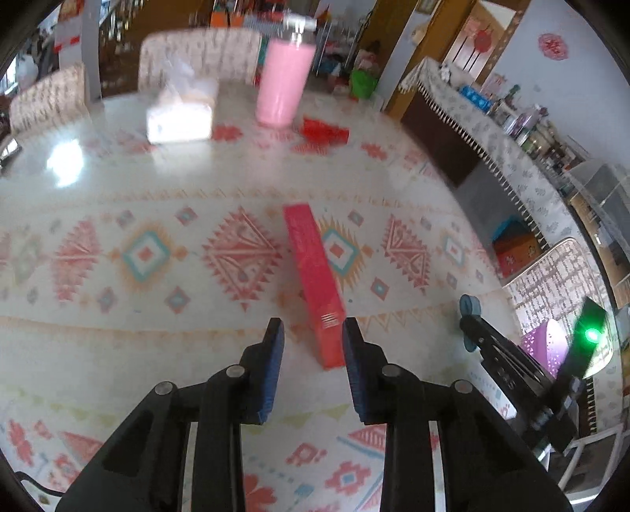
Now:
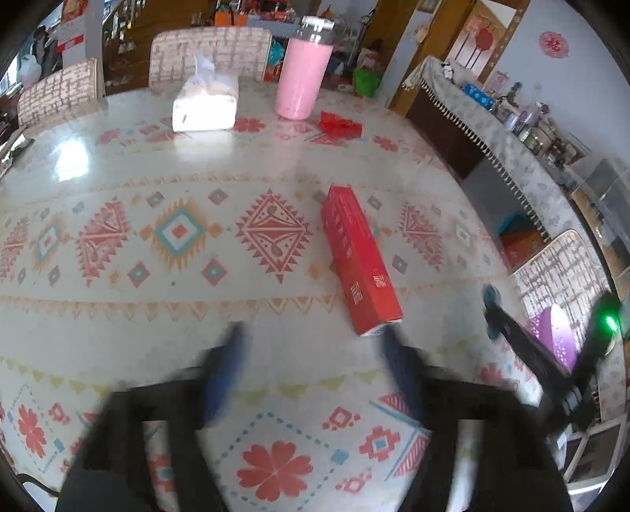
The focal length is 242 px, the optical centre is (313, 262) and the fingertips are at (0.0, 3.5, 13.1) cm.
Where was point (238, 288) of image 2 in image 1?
[200, 318]
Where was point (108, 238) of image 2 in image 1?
[80, 260]
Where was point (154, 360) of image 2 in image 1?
[119, 388]
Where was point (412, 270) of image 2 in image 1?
[393, 294]
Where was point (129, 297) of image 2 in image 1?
[97, 322]
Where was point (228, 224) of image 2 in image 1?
[194, 246]
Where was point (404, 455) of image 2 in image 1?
[375, 489]
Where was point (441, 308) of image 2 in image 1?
[425, 335]
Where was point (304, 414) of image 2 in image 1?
[267, 448]
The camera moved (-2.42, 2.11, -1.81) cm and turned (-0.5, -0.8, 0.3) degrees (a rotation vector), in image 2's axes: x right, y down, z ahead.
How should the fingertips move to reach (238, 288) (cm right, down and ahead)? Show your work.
Same point in image 1: (200, 318)
Lens distortion: too large to triangulate
Estimated depth ≈ 19.1 cm
Right of the camera ≈ -6.2 cm
Down from the camera ≈ 2.2 cm
Offset = (right, down, depth) - fingertips = (-6.2, 2.2, 19.1) - (0.0, 3.5, 13.1) = (-6.2, -1.3, 6.0) cm
Would closing now pinch that exact spot? no
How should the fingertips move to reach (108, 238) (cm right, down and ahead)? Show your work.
Same point in image 1: (80, 260)
Lens distortion: too large to triangulate
Estimated depth ≈ 17.5 cm
Right of the camera ≈ -20.4 cm
Down from the camera ≈ -2.3 cm
Offset = (right, down, depth) - fingertips = (-20.4, -2.3, 17.5) - (0.0, 3.5, 13.1) = (-20.4, -5.8, 4.4) cm
Would closing now pinch that exact spot? no
